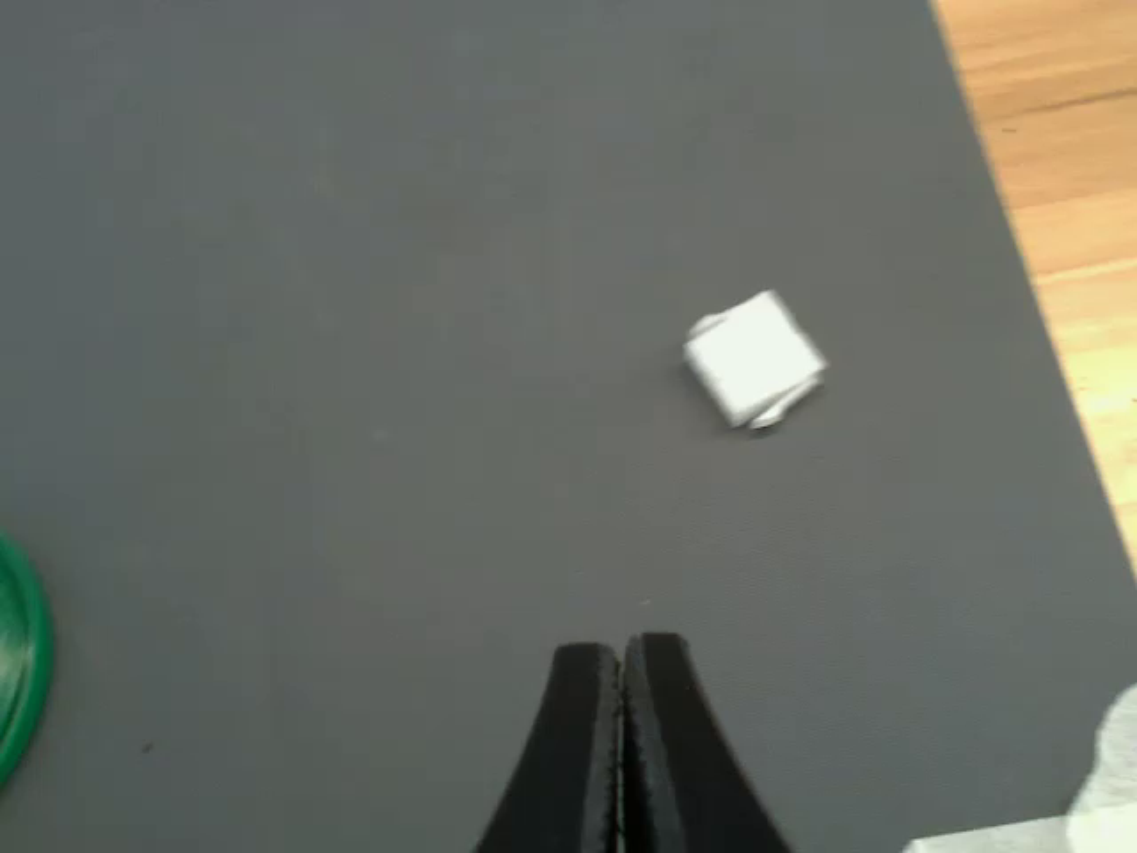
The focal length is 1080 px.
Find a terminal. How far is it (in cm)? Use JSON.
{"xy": [755, 358], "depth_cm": 25.5}
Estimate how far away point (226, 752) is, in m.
0.25
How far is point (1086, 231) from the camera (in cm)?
27.3
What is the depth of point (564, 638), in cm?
24.8
